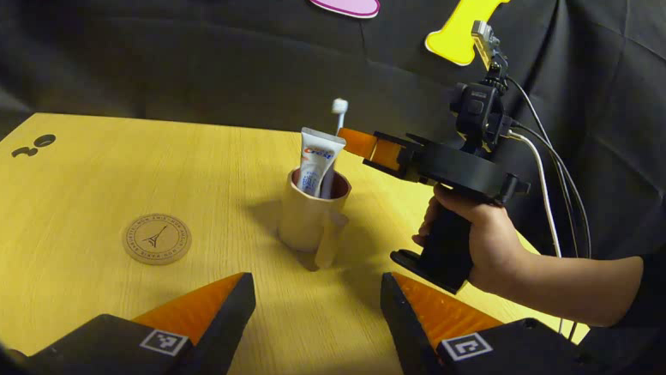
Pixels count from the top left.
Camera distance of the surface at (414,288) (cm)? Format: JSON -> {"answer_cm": 13.2}
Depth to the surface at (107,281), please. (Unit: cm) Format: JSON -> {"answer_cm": 20.4}
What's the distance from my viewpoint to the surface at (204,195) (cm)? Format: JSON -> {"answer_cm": 37.0}
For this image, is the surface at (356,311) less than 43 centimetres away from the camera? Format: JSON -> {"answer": true}
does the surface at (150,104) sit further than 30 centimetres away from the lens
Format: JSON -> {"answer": true}
